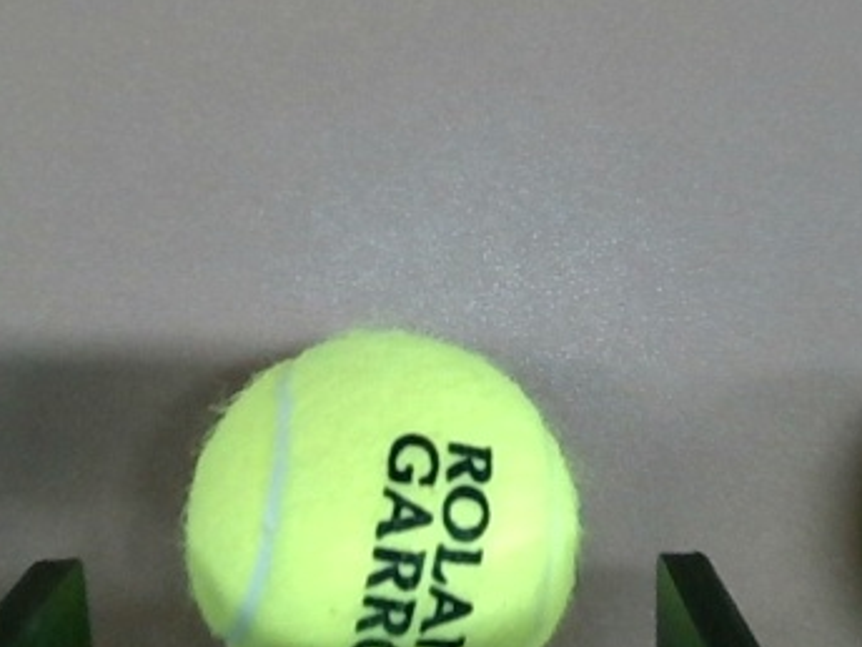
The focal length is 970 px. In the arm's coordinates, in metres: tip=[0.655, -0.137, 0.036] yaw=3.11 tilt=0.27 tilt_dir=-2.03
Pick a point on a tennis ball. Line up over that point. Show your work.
Tennis ball: at (379, 525)
Where the gripper would land: (375, 587)
Offset right in the picture ≈ 0.000 m
Offset up in the picture ≈ 0.013 m
Picture right, in the arm's axes = (cos(yaw), sin(yaw)) = (cos(3.11), sin(3.11)) = (-1.000, 0.032)
Picture up, in the arm's axes = (-sin(yaw), cos(yaw)) = (-0.032, -1.000)
Move = offset right * picture right + offset up * picture up = 0.000 * (-1.000, 0.032) + 0.013 * (-0.032, -1.000) = (0.000, -0.013) m
Target = tip + move = (0.655, -0.137) + (0.000, -0.013) = (0.655, -0.150) m
Distance to move = sqrt(0.000^2 + (-0.013)^2) = 0.013 m
Lined up before moving (within 0.02 m)? 0.013 < 0.02, so yes
